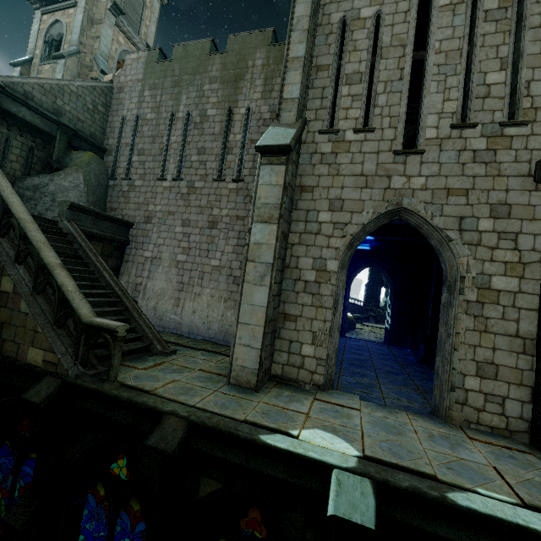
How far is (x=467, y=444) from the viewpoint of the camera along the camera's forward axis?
5.35 metres

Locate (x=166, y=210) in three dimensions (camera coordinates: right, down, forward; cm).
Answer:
(-504, -292, 1306)

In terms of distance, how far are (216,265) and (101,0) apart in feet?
69.4

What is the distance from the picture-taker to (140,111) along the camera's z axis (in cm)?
1443

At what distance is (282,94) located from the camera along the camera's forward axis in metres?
7.78

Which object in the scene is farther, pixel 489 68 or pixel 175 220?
pixel 175 220

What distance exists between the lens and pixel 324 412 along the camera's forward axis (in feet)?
19.5

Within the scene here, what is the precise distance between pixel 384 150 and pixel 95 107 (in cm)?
1516

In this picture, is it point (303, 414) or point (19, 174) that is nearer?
point (303, 414)

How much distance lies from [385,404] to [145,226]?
12304 millimetres

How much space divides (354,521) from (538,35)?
35.5 feet

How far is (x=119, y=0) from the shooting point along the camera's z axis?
1967cm

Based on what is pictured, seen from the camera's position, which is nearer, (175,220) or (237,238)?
(237,238)

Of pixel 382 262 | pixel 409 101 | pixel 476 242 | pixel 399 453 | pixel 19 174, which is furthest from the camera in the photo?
pixel 382 262

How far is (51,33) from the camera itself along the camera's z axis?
18.4 m

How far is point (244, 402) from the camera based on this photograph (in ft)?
19.2

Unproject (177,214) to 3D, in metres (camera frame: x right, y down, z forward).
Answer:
(-4.43, -2.67, 12.83)

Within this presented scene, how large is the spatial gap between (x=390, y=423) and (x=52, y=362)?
7.62 metres

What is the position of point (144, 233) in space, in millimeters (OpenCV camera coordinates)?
(-6132, -1784, 13125)

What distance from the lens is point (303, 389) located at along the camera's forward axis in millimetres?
7238

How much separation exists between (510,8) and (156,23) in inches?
1059

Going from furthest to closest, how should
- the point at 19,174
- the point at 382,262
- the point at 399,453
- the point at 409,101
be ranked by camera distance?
the point at 382,262, the point at 409,101, the point at 19,174, the point at 399,453

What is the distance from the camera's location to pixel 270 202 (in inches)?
272
